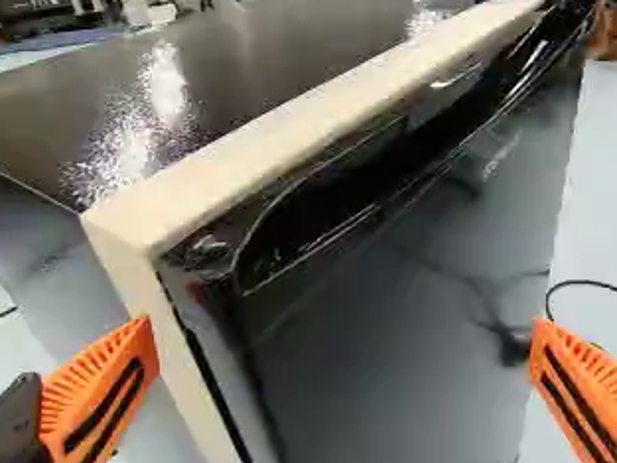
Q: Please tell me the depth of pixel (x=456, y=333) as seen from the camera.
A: 34.2 centimetres
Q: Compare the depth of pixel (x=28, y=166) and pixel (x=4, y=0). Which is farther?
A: pixel (x=4, y=0)
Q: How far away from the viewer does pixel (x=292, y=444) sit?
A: 20.8 centimetres
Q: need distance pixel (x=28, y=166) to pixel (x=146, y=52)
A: 21.1 centimetres
